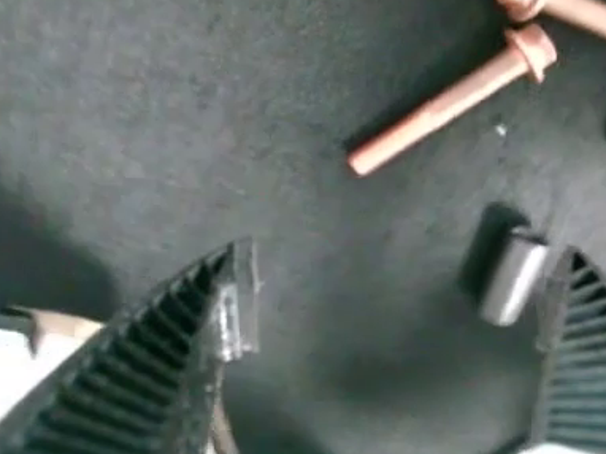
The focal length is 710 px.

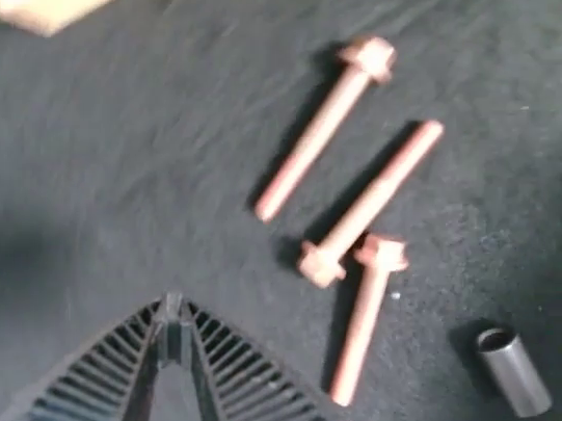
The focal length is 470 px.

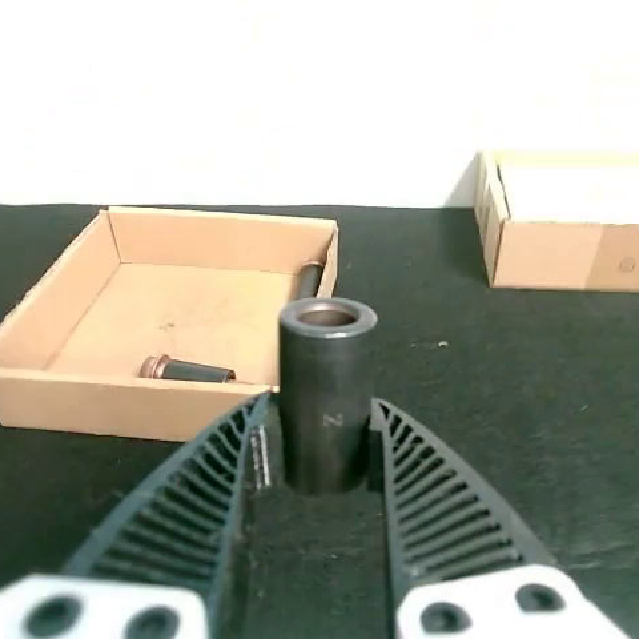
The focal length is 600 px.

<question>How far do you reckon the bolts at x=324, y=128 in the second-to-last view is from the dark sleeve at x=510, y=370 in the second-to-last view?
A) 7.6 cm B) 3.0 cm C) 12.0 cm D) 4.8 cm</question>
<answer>C) 12.0 cm</answer>
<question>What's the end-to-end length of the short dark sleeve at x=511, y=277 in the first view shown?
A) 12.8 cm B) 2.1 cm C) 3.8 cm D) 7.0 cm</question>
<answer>C) 3.8 cm</answer>
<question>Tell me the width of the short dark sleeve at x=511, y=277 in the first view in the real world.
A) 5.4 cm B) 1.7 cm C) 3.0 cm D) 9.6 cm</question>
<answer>B) 1.7 cm</answer>
